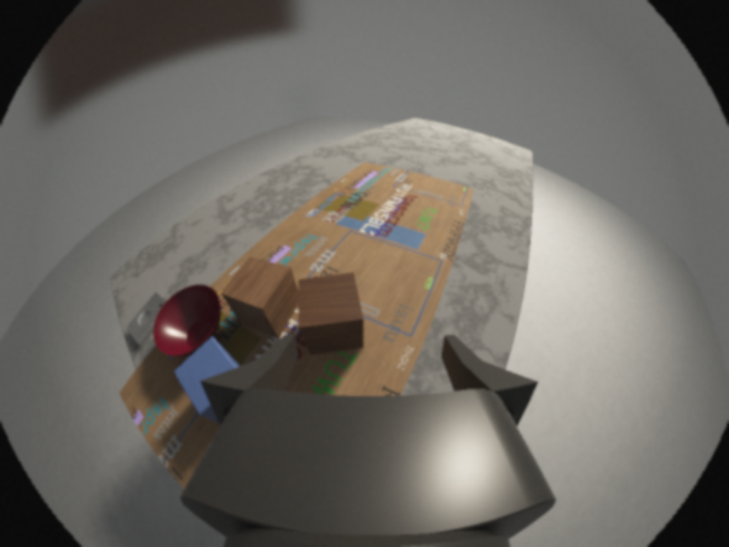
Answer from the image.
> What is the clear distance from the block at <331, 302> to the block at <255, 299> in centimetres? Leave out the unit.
1.4
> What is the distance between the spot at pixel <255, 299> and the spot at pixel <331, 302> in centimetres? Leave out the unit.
6.8
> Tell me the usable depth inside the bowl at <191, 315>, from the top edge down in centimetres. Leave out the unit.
3.3
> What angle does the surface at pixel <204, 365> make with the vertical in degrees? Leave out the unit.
90
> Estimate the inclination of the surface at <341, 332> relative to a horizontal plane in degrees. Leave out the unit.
90
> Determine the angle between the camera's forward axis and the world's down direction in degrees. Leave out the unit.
44
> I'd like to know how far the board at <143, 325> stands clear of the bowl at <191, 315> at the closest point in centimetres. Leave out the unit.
3.6
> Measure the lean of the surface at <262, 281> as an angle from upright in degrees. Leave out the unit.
90
